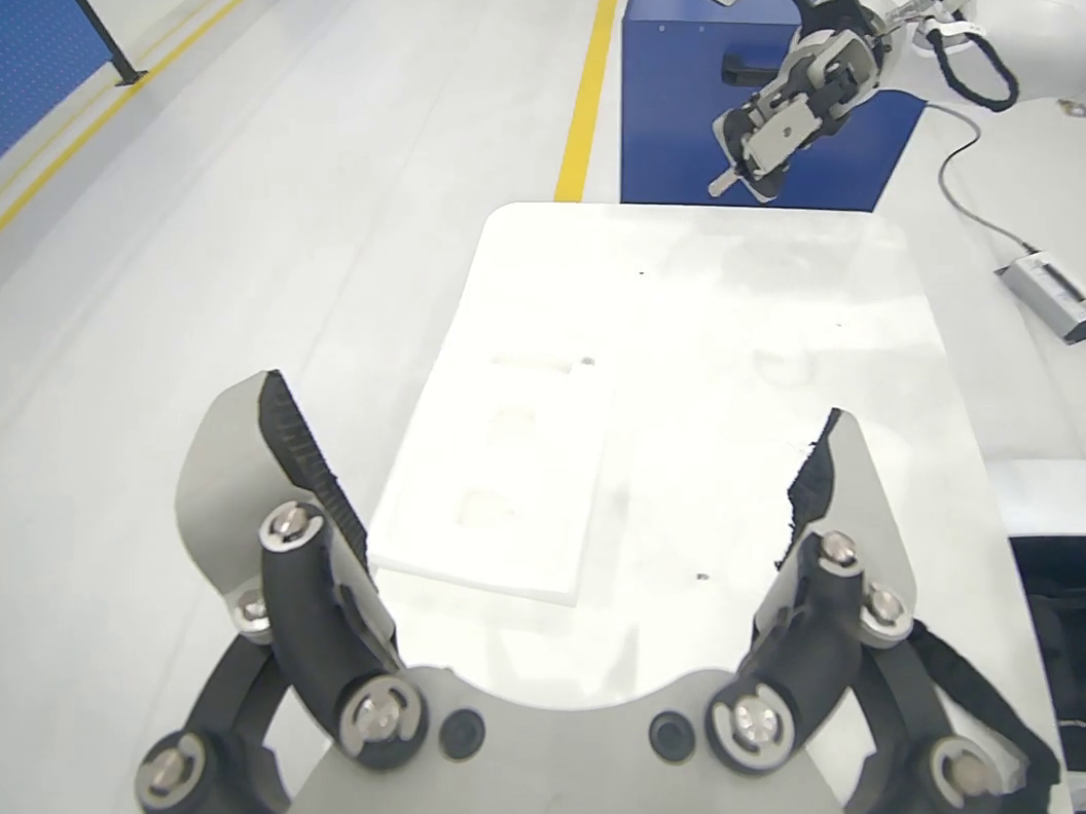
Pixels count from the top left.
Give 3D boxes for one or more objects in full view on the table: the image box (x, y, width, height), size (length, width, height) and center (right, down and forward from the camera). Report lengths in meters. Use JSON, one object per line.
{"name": "white foam tray", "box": [369, 349, 244, 256], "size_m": [0.253, 0.199, 0.041], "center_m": [-0.041, 0.055, 0.509]}

